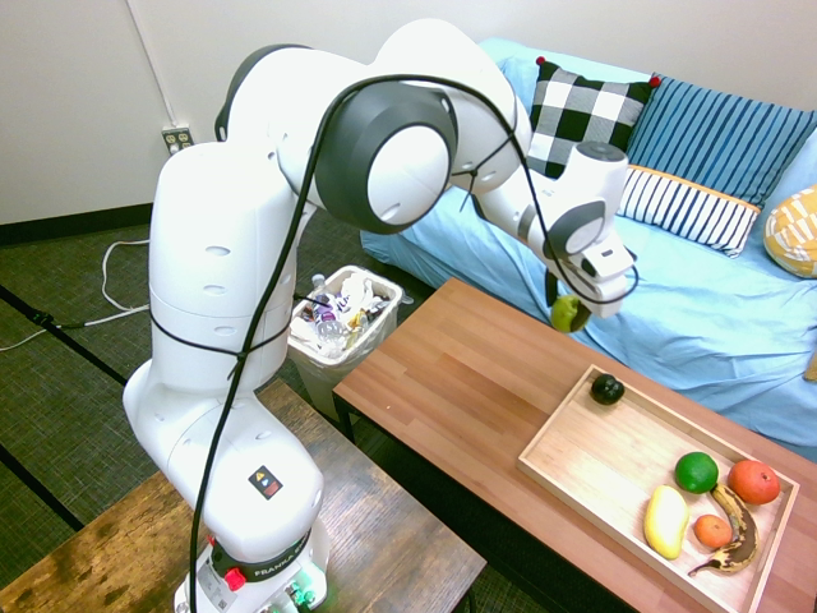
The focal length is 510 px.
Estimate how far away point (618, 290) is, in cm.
76.5
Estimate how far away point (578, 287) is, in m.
0.832
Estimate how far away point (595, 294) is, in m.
0.795
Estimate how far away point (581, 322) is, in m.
0.880
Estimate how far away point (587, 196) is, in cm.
67.0
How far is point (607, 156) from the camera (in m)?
0.670
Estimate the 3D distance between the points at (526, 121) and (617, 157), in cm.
24.0
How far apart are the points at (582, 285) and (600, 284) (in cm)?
5.9
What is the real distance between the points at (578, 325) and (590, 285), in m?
0.105
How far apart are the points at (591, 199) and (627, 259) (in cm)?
13.6
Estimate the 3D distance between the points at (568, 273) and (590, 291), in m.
0.055
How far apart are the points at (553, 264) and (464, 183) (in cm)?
41.8
